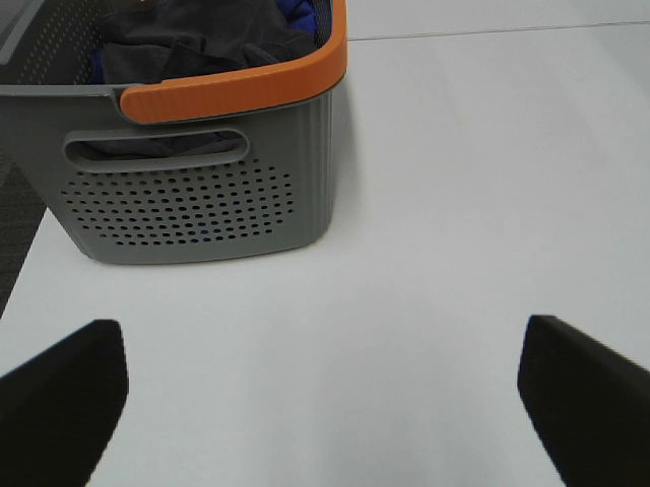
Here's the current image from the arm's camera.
> I want to know how far point column 551, row 416 is from the camera. Reply in plain English.
10.8cm or so.
> Calculate the distance from point column 611, row 364 to point column 589, row 187. Reply in plain English.
Estimated: 45.4cm.
> the grey perforated basket at column 194, row 203 vs point column 463, row 49, which is further away
Reply in plain English.
Point column 463, row 49, it's more distant.
